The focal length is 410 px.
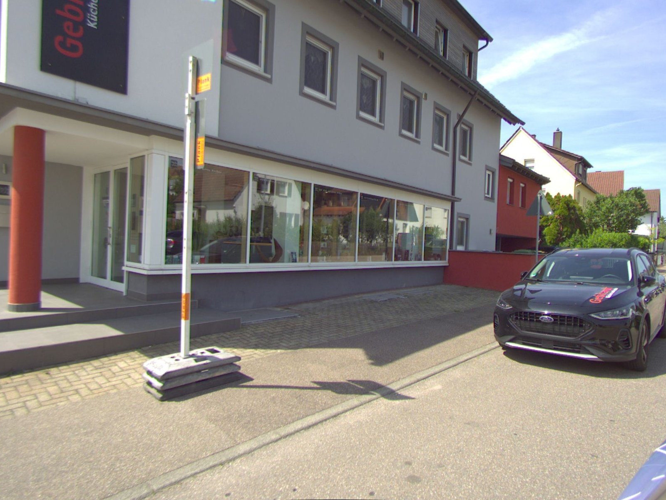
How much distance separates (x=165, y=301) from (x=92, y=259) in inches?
124

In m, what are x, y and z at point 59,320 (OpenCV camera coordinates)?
(-3.49, 0.86, 5.33)

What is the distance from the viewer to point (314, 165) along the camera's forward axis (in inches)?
331

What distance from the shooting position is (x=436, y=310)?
28.8 feet

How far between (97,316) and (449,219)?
428 inches

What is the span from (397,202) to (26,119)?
8275 millimetres

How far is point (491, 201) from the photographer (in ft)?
55.0

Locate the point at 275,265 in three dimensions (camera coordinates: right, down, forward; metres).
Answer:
(-1.13, 0.30, 8.17)

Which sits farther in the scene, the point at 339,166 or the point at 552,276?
the point at 339,166

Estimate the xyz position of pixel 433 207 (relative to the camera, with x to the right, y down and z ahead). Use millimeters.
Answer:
(3641, -1481, 14952)

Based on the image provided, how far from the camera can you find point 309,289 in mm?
9152

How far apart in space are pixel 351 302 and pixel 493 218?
33.9 feet

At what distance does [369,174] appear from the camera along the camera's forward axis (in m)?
9.73

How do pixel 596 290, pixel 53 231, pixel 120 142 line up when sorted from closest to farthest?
pixel 596 290
pixel 120 142
pixel 53 231

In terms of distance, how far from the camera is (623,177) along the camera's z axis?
152 ft

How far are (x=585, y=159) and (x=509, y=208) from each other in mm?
22113

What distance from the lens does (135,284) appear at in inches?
267

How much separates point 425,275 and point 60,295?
9.61m

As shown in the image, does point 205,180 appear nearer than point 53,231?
No

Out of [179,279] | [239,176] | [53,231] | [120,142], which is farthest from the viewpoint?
[239,176]

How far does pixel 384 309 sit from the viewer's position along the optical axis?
8431 mm

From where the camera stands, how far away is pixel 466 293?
11316mm

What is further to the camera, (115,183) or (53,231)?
(115,183)
